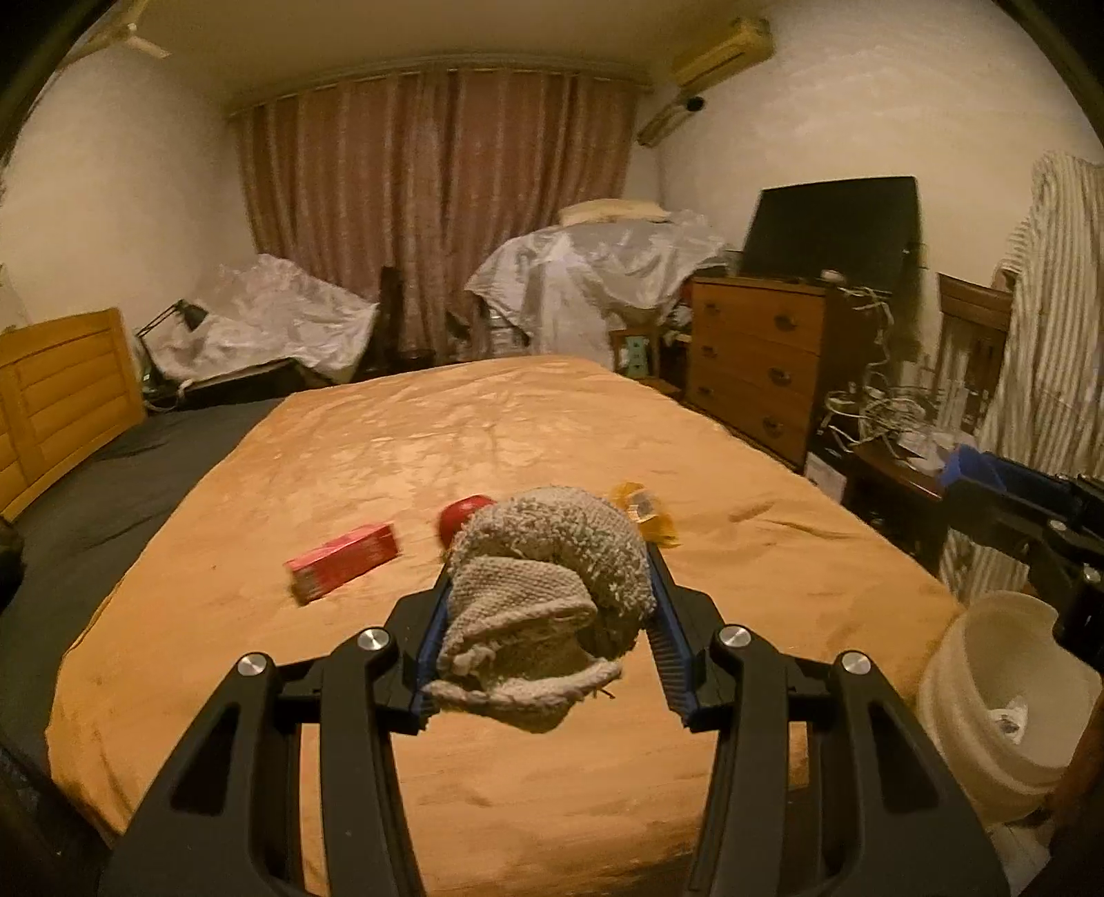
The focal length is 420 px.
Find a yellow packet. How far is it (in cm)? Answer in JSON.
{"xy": [634, 499], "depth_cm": 47.1}
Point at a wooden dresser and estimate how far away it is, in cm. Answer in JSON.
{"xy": [772, 347], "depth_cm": 129.8}
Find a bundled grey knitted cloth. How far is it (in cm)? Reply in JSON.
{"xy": [550, 599], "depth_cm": 8.2}
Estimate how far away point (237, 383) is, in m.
1.332
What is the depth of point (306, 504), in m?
0.578
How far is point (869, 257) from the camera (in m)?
1.021
